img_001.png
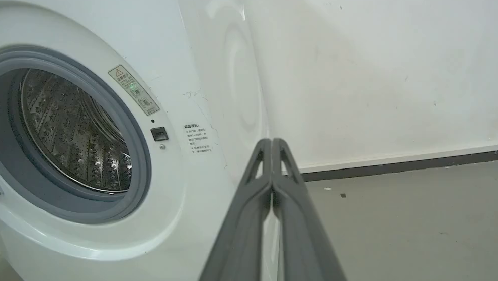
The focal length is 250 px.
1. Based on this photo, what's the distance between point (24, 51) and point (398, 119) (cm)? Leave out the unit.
96.5
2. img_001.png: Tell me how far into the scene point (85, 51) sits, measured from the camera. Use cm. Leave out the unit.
35.7
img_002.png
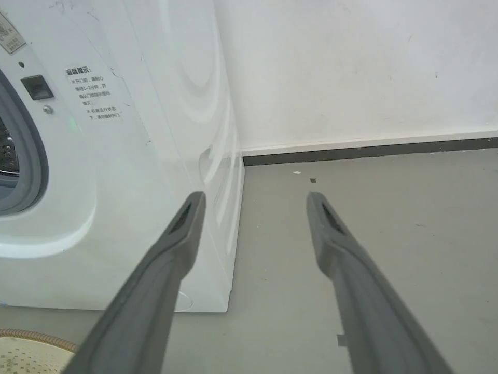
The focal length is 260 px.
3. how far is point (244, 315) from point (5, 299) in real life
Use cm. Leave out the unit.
54.4
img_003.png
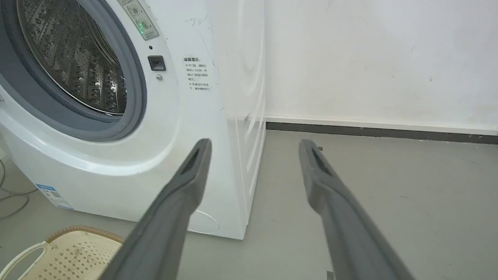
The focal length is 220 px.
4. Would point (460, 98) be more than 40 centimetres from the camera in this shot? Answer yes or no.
yes
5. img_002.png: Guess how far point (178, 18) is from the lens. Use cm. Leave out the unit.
34.4
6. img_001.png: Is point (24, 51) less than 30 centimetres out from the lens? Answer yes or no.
no
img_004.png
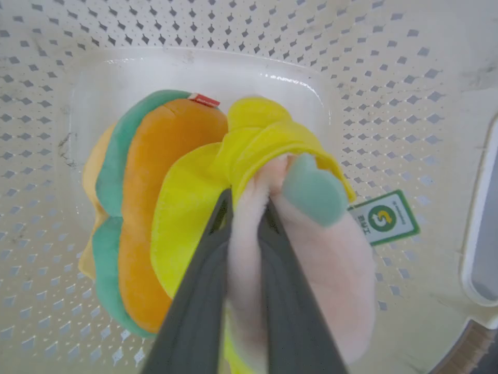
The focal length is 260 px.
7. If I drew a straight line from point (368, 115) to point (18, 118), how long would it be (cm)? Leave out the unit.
25.8
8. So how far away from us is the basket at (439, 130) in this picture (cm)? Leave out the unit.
15.0
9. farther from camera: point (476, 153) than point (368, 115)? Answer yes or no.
no
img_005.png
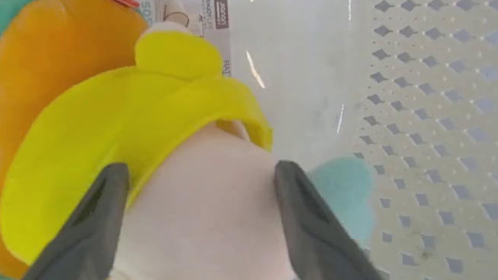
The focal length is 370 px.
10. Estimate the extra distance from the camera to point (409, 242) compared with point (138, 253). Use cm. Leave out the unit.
7.6
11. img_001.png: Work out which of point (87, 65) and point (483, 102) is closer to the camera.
point (87, 65)
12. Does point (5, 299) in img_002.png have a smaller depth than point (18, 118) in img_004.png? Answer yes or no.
no
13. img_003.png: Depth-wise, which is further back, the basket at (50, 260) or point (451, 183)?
point (451, 183)
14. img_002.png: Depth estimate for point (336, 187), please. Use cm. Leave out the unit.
77.3
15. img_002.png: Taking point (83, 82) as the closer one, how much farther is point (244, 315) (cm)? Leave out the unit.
31.4
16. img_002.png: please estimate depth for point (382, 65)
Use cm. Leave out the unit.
66.8
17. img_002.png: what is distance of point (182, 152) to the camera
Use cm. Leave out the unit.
33.3
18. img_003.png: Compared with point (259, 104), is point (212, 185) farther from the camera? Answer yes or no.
no
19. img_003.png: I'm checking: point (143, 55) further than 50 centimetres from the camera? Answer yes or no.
no
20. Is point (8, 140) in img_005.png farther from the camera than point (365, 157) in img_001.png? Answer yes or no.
no
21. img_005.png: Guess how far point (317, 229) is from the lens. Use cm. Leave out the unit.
8.1
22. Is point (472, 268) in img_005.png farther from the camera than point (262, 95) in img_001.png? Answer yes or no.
no
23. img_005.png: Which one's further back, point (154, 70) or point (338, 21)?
point (338, 21)
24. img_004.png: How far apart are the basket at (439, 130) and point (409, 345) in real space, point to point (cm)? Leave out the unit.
13.0
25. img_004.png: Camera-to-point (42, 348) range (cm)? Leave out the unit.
14.6
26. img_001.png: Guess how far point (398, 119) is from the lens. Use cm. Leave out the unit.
82.1
